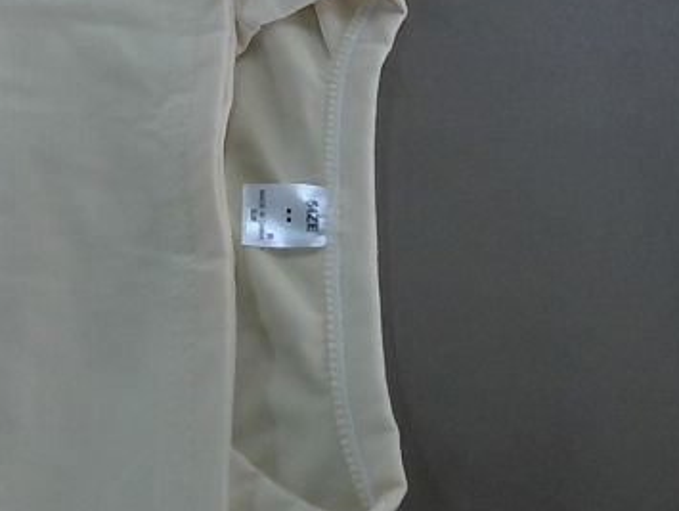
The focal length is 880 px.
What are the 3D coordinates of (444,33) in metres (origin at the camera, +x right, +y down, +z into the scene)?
(0.035, -0.073, 0.287)

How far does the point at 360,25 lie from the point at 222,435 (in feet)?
0.450

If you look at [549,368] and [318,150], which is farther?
[318,150]

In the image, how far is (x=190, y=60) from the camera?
283 mm

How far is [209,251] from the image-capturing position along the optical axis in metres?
0.264

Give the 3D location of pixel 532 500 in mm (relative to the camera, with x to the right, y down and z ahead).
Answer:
(52, 66, 245)

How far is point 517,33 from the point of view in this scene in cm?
28.4

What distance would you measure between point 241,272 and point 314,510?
0.233 feet

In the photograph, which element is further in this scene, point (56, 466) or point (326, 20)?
point (326, 20)

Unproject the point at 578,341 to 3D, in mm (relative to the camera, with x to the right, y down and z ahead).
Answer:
(68, 24, 255)

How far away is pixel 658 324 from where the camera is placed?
10.00 inches

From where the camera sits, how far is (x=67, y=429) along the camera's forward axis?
0.257 metres

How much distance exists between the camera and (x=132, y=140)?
0.279m

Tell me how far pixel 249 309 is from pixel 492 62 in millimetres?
111

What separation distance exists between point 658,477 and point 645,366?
30mm

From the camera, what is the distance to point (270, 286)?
0.870 feet

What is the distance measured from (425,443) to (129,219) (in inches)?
4.38

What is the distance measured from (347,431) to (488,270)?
63mm

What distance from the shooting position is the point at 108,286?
0.268 m

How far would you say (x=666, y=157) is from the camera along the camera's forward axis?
0.267m
